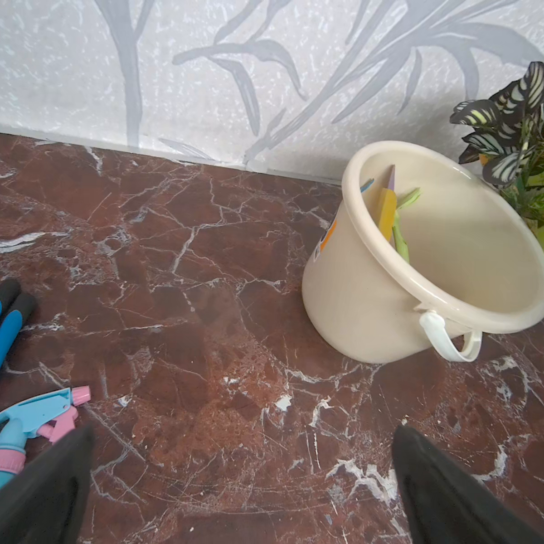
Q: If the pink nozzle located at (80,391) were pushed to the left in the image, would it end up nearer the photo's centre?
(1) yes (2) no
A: (2)
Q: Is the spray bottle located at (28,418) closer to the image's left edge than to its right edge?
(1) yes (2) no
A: (1)
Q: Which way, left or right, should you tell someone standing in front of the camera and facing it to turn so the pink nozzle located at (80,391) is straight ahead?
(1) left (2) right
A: (2)
